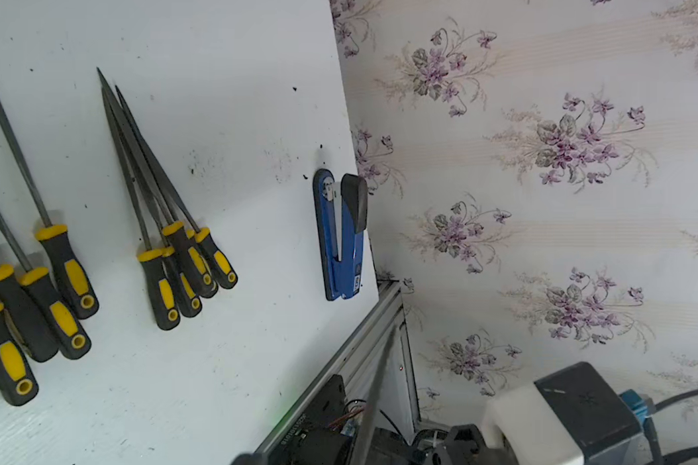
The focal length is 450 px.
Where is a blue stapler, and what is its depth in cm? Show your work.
Position in the image: (337, 201)
Endpoints: (339, 183), (353, 295)
Size in the image = √((353 - 339)² + (295 - 183)²) = 113 px
True size ≈ 13.5 cm
Distance from the camera = focal length · true size / size in the image = 450 · 13.5 / 113 = 53.8 cm
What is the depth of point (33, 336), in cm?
27.2
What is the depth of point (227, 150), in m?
0.430
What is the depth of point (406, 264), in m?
0.767
